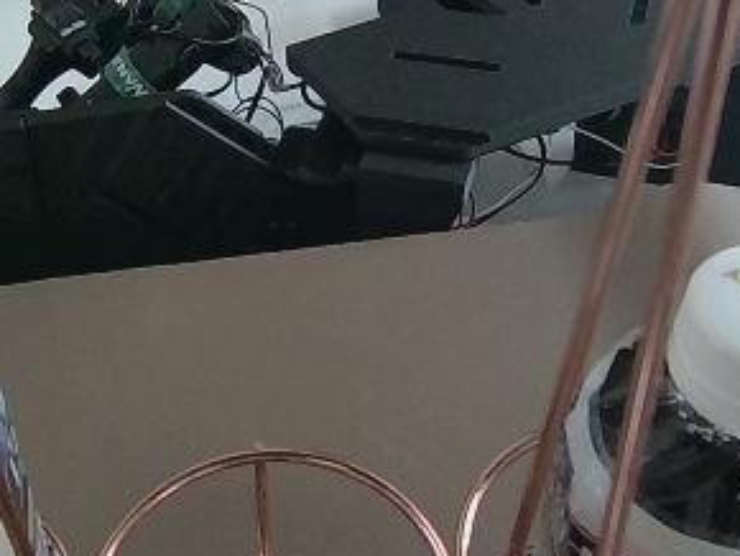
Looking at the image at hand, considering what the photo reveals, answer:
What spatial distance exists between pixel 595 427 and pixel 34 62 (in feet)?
1.623

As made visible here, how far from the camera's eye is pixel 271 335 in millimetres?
480

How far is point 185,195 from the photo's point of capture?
21.47 inches

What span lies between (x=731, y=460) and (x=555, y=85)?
361 millimetres

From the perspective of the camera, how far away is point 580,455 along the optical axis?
241mm

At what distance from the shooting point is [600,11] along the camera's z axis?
61.3 cm

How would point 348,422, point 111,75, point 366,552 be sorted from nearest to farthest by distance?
1. point 366,552
2. point 348,422
3. point 111,75

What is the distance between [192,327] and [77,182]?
0.316 ft

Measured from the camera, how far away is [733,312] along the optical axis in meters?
0.212

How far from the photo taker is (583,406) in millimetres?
247

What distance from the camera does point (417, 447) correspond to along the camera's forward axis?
1.462ft

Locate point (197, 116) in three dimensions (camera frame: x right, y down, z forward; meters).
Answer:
(-0.077, -0.072, 0.524)

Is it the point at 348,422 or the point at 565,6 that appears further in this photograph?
the point at 565,6

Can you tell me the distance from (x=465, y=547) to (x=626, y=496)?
5.19 inches

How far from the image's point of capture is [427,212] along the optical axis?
1.747ft

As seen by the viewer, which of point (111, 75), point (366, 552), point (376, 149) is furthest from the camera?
point (111, 75)

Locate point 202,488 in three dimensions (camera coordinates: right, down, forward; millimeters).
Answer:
(-60, 76, 430)

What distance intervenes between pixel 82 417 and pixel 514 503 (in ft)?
0.534

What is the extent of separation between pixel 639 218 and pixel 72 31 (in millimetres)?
319

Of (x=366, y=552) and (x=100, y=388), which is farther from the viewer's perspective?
(x=100, y=388)

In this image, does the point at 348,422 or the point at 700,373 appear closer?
the point at 700,373

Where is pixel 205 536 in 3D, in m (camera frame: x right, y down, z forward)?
(-0.057, 0.090, 0.415)

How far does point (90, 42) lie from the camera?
0.644 meters
